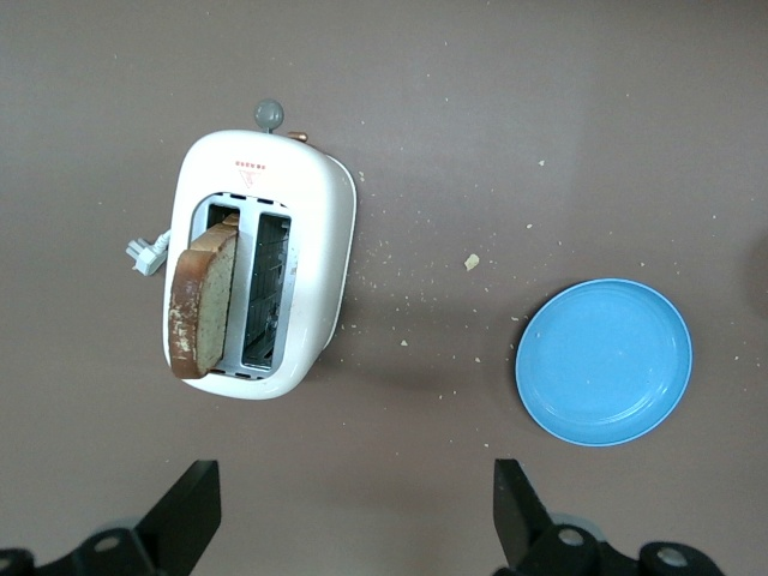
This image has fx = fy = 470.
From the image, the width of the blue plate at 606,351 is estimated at 7.8 inches.
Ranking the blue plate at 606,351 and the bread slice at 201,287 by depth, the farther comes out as the blue plate.
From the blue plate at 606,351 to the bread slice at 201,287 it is 17.6 inches.
